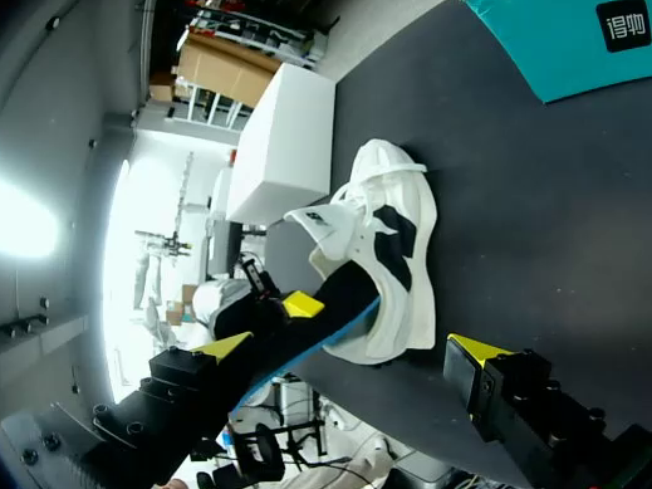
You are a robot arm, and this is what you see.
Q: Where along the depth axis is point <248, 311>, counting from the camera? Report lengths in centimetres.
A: 33.3
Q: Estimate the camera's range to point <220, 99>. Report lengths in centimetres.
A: 401.3
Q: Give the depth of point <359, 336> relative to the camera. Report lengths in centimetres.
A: 26.2
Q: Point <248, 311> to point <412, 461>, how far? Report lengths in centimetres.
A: 99.5
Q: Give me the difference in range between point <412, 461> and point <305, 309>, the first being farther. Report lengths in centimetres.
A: 49.2
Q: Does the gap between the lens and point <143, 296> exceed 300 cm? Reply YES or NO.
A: NO.
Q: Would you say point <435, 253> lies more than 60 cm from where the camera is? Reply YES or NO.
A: NO.
